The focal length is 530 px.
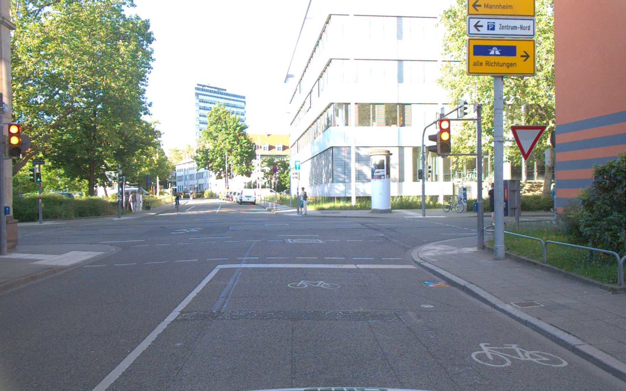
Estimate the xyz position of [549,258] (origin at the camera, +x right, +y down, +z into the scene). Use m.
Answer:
(4.42, 1.20, 10.05)

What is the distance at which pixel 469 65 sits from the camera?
10.9 meters

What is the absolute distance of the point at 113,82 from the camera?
105 ft

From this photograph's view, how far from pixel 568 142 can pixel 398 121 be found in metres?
31.7

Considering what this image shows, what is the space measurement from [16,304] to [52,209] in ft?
92.4

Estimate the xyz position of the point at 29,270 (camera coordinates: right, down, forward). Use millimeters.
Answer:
(-5994, 1554, 10951)

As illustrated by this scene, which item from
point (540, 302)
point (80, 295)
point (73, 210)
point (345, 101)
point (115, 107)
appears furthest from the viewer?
point (345, 101)

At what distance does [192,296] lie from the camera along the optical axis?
7884mm

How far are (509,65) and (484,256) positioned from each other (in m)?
3.99

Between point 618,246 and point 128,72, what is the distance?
3040 cm

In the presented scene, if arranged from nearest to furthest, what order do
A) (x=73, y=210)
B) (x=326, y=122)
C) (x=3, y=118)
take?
1. (x=3, y=118)
2. (x=73, y=210)
3. (x=326, y=122)

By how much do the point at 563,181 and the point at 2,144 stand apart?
16.4 metres

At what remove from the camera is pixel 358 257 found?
12628 millimetres

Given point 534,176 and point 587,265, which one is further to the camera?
point 534,176

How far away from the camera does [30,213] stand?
32152 millimetres

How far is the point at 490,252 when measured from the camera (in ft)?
40.8

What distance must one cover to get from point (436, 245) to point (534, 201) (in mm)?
23852

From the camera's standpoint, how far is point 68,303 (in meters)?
7.94

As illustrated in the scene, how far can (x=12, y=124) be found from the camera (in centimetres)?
1347

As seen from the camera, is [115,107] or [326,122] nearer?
[115,107]

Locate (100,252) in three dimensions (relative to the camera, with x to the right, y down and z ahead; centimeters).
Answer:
(-619, 162, 1497)

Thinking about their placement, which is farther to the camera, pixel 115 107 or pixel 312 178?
pixel 312 178

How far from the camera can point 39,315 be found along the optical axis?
7.27 meters
